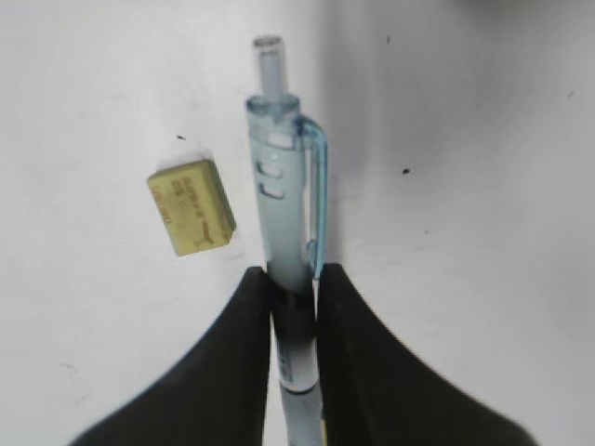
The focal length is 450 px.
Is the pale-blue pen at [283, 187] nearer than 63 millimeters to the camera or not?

nope

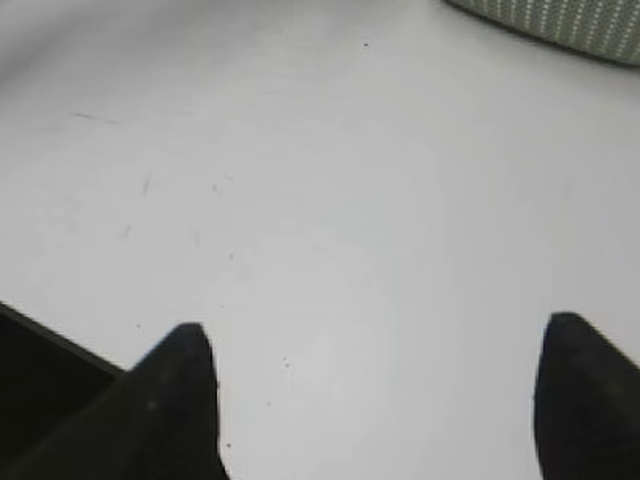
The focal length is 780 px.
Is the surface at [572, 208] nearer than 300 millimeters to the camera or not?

nope

